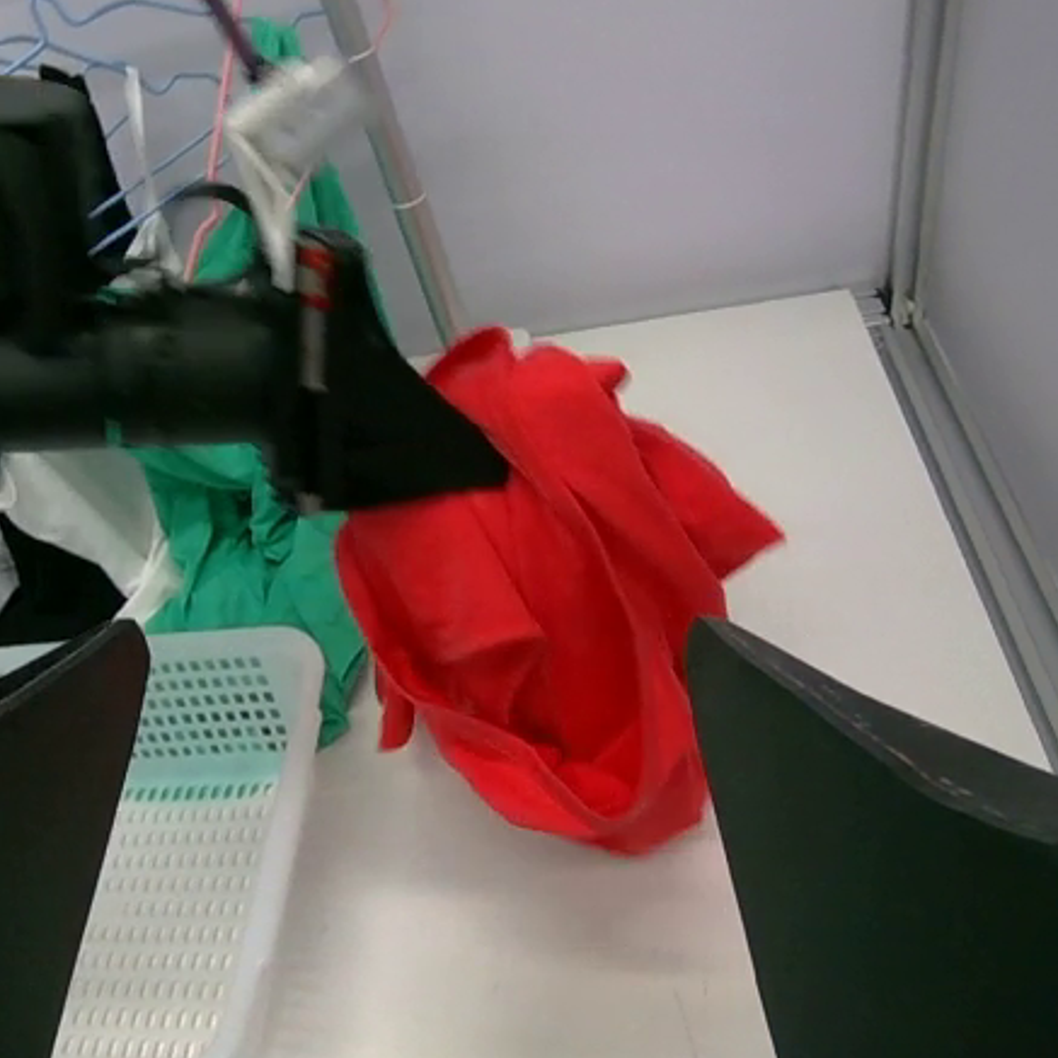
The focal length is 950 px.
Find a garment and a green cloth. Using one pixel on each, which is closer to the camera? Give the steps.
Garment: at (526, 611), depth ≈ 38.0 cm
Green cloth: at (257, 567), depth ≈ 70.5 cm
Comparison: 38.0 < 70.5
Closer: garment
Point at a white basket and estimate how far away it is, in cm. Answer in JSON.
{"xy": [165, 991], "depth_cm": 53.8}
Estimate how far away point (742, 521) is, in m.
0.399
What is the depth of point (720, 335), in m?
0.862
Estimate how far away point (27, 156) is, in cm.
26.8
